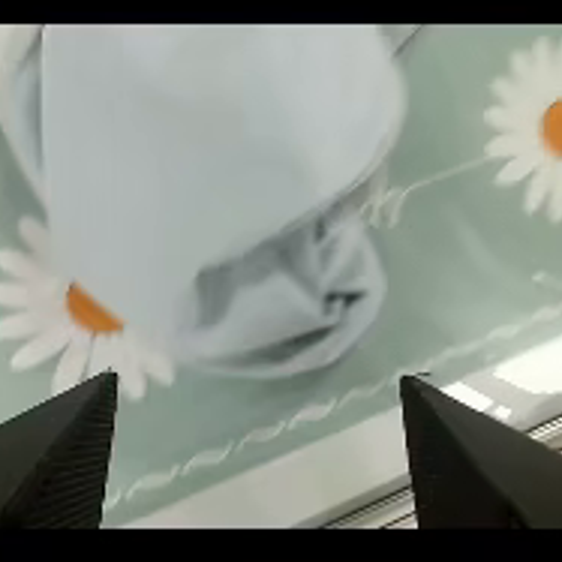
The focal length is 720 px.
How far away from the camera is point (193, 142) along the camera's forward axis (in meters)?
0.405

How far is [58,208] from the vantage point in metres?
0.386

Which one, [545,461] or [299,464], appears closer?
[545,461]

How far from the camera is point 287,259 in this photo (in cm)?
42.6

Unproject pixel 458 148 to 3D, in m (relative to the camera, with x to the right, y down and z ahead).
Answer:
(0.110, -0.083, 0.453)

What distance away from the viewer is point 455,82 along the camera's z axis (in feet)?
1.472

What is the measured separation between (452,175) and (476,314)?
0.090 meters

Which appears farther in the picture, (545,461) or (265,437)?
(265,437)

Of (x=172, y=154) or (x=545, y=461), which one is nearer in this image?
(x=545, y=461)

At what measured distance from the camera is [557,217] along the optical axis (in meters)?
0.479

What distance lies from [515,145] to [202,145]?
202 mm

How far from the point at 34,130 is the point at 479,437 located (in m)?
0.338

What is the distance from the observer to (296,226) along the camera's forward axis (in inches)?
16.76

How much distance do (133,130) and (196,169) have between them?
4.0 cm

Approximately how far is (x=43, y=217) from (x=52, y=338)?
6.5cm

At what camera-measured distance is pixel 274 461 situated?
1.433ft

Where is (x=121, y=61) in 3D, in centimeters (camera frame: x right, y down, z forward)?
(-8.6, -11.9, 39.1)

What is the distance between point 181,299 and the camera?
1.343 feet

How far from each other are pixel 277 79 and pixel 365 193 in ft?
0.278

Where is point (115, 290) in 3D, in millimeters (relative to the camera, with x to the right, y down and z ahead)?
(-91, 5, 398)

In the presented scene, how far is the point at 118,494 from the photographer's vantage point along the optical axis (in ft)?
1.345
